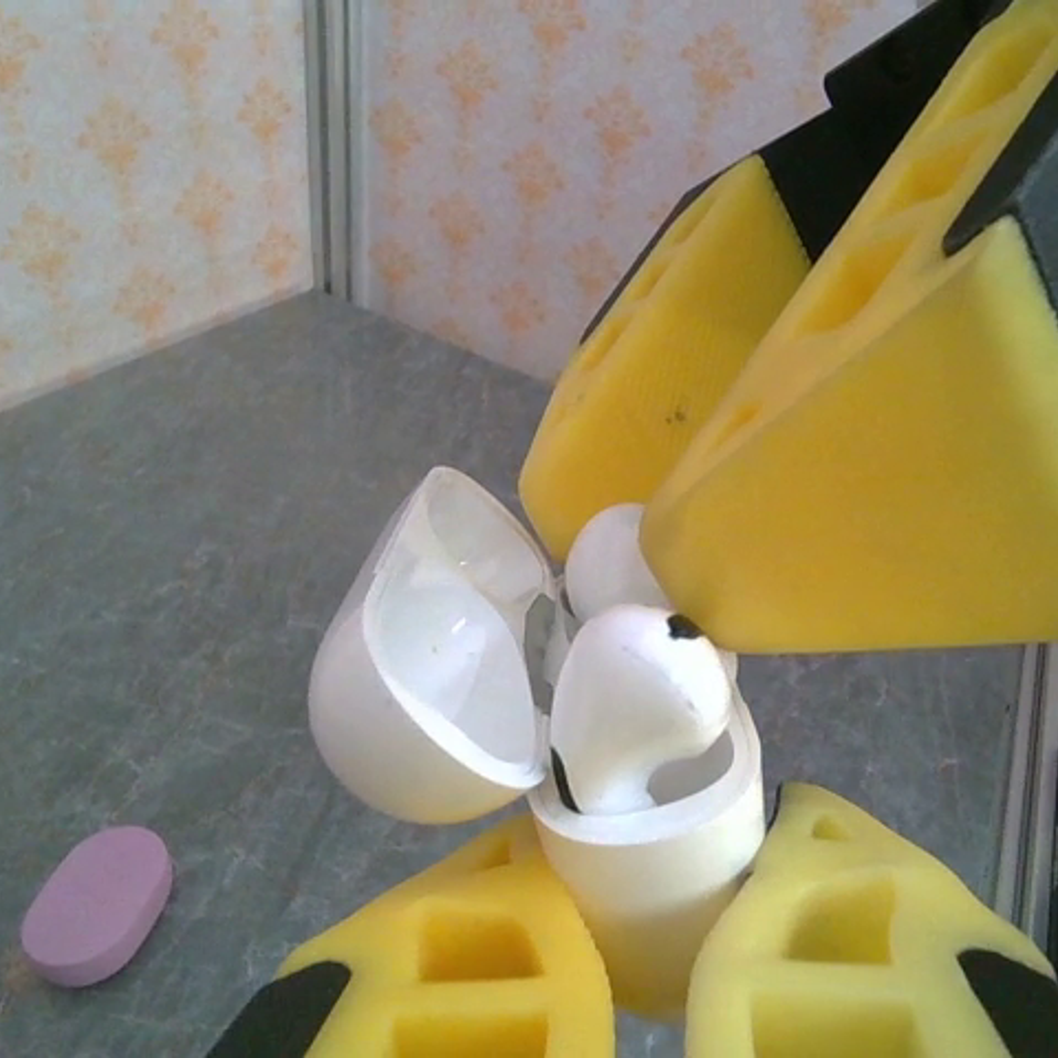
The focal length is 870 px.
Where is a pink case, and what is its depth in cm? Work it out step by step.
Position in the image: (95, 904)
Endpoints: (51, 873), (146, 936)
Apparent span = √((146 - 51)² + (936 - 873)²) = 114 px
Physical span ≈ 4.6 cm
Depth = focal length · physical span / apparent span = 870 · 4.6 / 114 = 35.1 cm
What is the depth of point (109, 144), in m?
0.617
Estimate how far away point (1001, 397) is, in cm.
6.2
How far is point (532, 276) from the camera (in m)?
0.797
